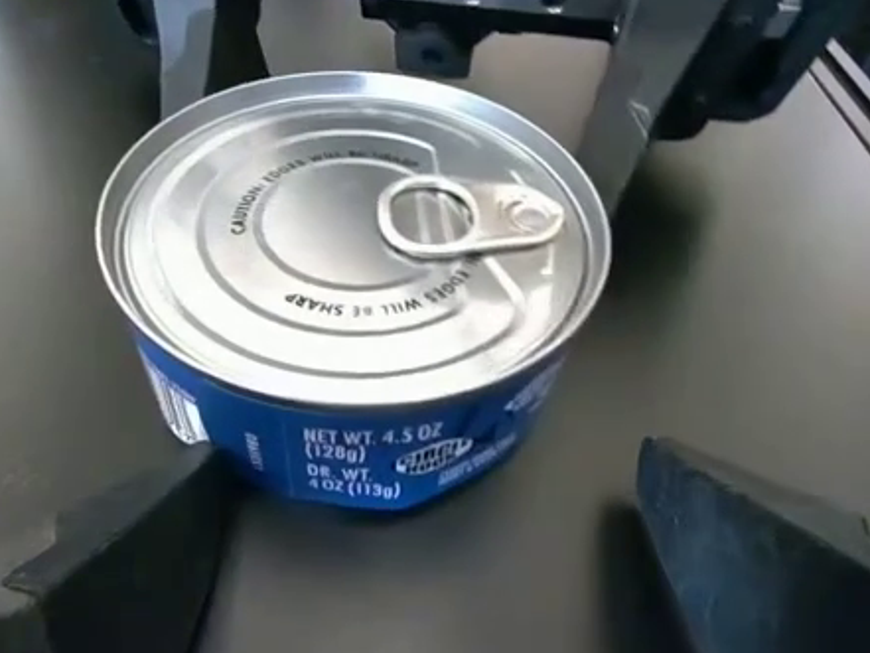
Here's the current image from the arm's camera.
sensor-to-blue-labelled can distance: 0.09 meters.
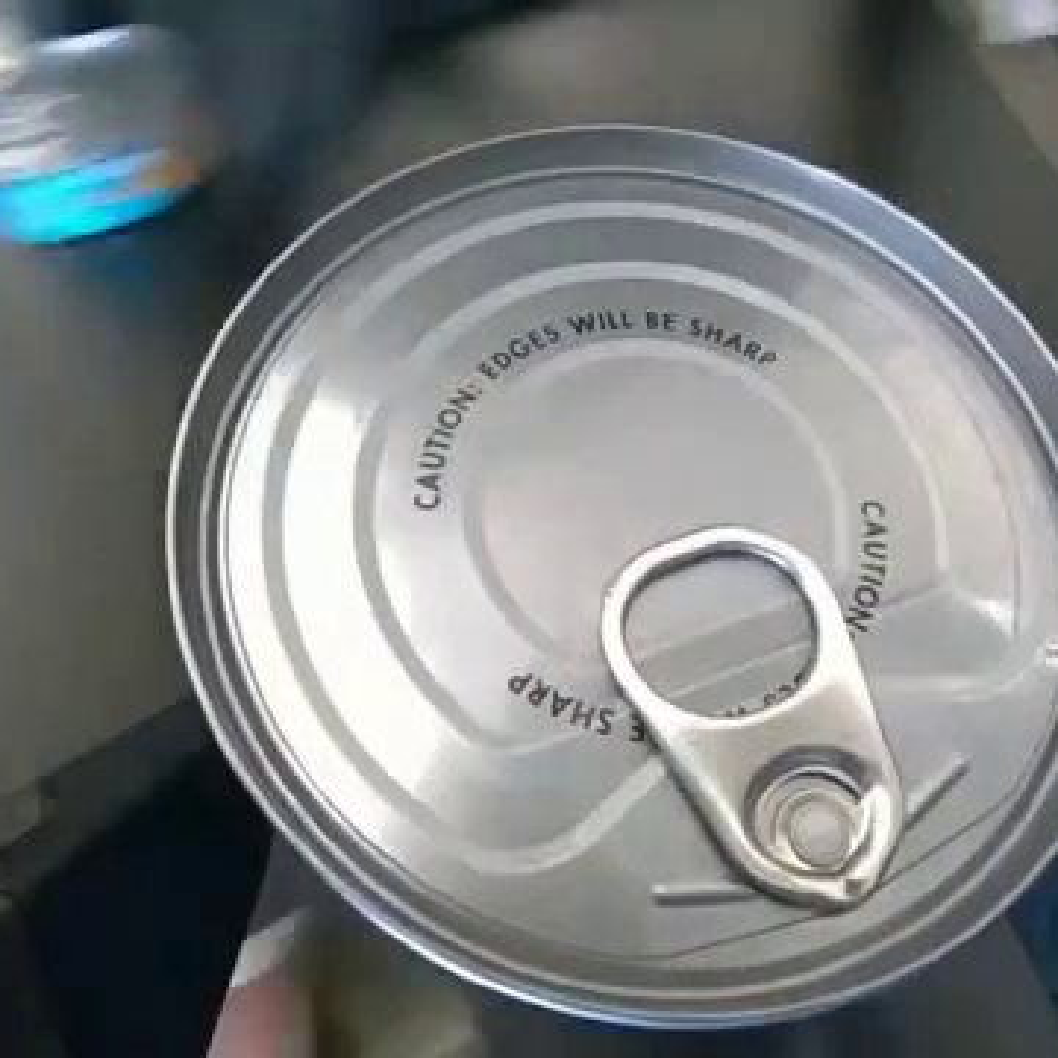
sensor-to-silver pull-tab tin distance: 0.08 meters.
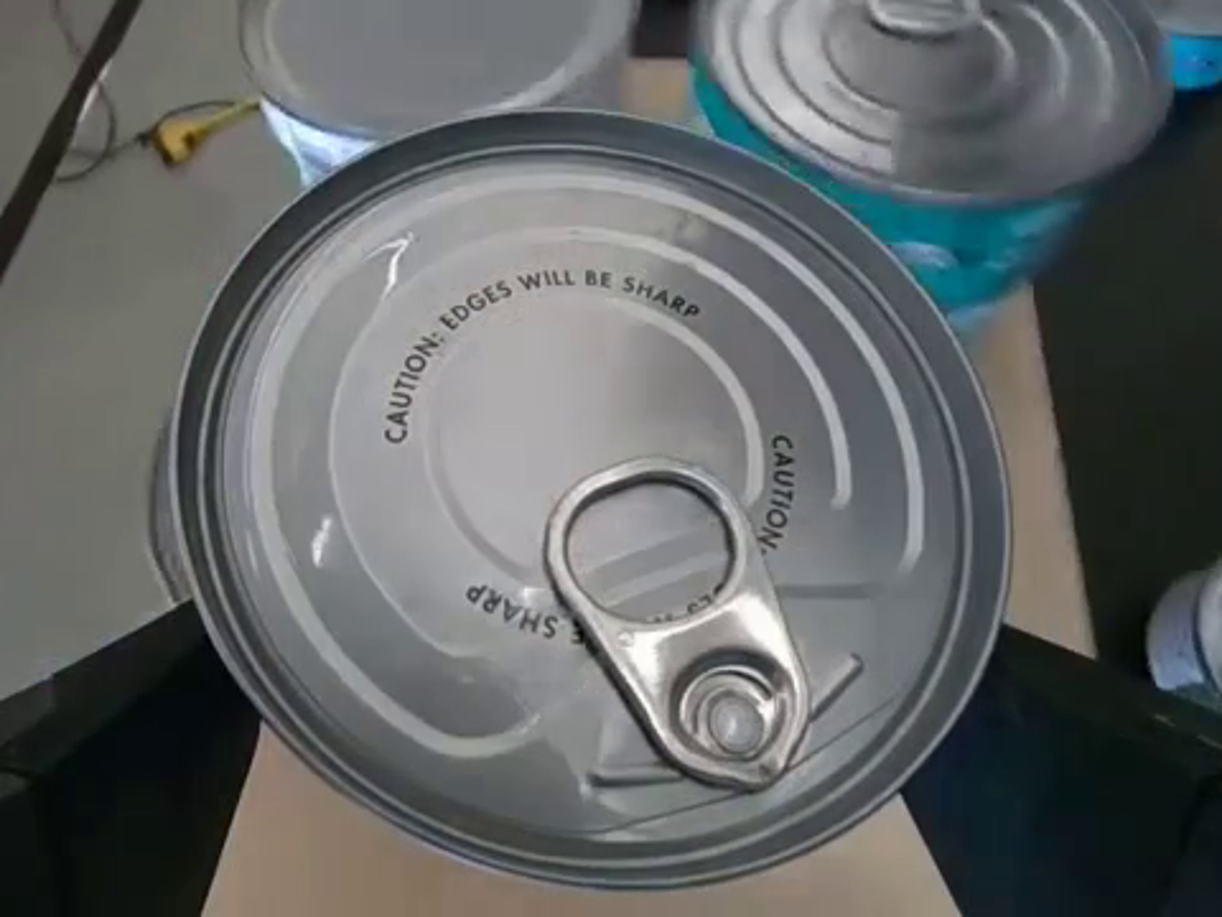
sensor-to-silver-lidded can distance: 0.08 meters.
